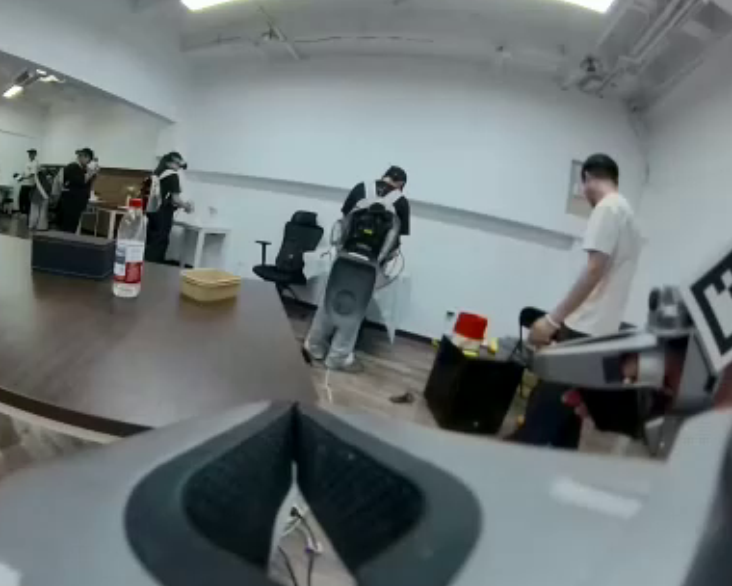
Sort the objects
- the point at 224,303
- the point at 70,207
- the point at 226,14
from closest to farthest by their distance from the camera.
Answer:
the point at 224,303
the point at 226,14
the point at 70,207

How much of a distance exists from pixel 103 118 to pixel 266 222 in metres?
3.92

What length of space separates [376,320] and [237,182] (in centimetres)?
245.8

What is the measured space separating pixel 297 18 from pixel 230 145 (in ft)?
5.83

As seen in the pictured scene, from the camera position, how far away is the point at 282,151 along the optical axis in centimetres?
312.8

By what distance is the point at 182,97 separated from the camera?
3026mm

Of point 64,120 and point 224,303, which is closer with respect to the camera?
point 224,303

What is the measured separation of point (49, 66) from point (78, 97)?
318.6cm

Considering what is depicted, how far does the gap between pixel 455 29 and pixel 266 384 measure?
344.5cm

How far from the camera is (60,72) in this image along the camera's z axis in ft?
4.27

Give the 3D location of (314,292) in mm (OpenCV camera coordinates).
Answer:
(-577, -6, 3326)

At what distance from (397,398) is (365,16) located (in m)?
3.57

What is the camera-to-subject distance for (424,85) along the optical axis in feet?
9.27

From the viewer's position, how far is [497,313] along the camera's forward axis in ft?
10.52

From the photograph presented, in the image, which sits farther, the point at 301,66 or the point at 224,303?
the point at 301,66

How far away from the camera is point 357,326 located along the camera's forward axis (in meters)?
2.26

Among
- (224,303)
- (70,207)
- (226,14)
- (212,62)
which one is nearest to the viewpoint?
(224,303)

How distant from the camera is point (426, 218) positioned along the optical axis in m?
3.13

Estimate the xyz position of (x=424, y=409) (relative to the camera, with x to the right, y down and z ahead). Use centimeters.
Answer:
(41.5, 78.8, 199.9)

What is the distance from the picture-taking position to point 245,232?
344.7 cm

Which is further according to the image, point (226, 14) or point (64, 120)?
point (64, 120)

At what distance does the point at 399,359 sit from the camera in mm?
2742

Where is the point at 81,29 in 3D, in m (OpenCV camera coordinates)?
(-2.635, -2.632, 1.275)
